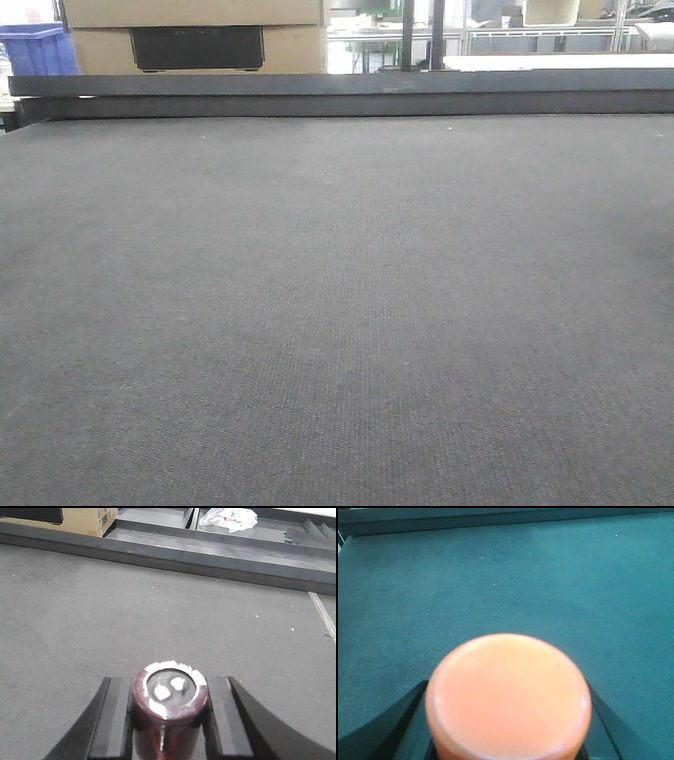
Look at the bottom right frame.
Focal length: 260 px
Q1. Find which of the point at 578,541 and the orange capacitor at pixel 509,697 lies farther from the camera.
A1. The point at 578,541.

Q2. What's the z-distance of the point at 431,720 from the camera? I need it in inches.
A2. 2.9 in.

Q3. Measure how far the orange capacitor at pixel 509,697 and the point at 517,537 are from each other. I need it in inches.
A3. 28.8 in.

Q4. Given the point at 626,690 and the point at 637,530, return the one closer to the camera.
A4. The point at 626,690.

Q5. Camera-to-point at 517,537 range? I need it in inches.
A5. 29.8 in.

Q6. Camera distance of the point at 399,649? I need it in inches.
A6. 19.5 in.

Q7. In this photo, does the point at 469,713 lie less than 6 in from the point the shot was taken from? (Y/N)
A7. Y.

